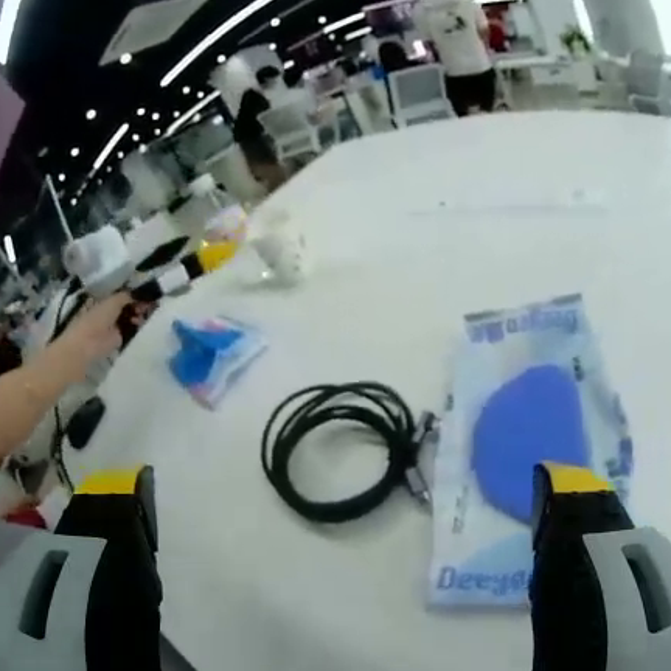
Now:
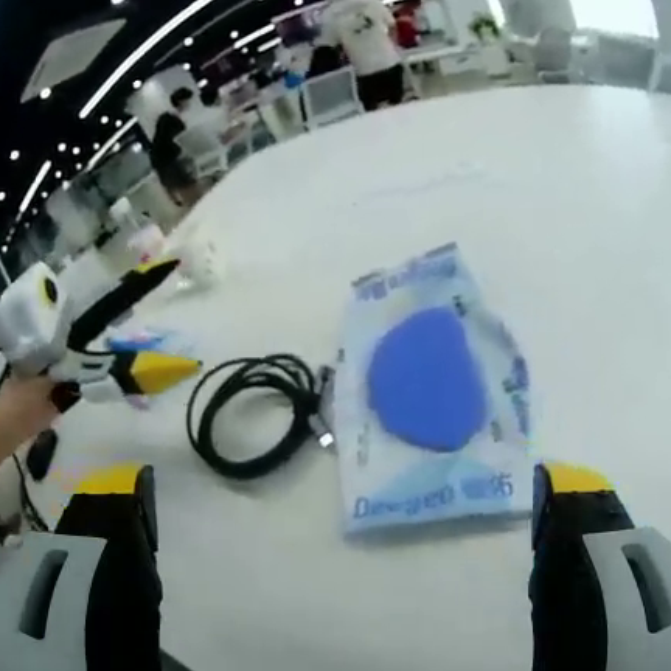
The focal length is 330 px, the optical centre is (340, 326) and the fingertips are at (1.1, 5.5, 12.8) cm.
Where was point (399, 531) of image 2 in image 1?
[486, 610]
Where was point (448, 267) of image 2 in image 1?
[570, 321]
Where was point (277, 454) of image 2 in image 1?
[364, 502]
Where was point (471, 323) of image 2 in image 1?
[586, 391]
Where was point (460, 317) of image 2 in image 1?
[577, 382]
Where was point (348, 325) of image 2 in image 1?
[458, 368]
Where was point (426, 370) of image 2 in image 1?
[537, 438]
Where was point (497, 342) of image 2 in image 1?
[609, 417]
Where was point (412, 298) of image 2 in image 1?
[530, 350]
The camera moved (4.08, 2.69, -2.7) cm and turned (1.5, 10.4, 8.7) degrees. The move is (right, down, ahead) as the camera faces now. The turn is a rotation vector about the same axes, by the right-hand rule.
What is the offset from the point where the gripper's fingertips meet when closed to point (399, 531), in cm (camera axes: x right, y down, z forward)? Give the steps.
Match in image 1: (486, 610)
Lens distortion: too large to triangulate
Depth ≈ 15.9 cm
Right of the camera ≈ 3.4 cm
Down from the camera ≈ 11.7 cm
From the fingertips = (right, down, depth) − fingertips = (3.4, 11.7, 15.9) − (1.1, 5.5, 12.8) = (2.3, 6.2, 3.1) cm
Is that point where the fingertips would close? no
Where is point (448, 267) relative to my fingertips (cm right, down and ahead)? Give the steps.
Match in image 1: (570, 321)
Lens distortion: too large to triangulate
Depth ≈ 25.5 cm
Right of the camera ≈ 8.8 cm
Down from the camera ≈ -4.8 cm
From the fingertips = (right, down, depth) − fingertips = (8.8, -4.8, 25.5) − (1.1, 5.5, 12.8) = (7.7, -10.3, 12.7) cm
Is that point where the fingertips would close? no
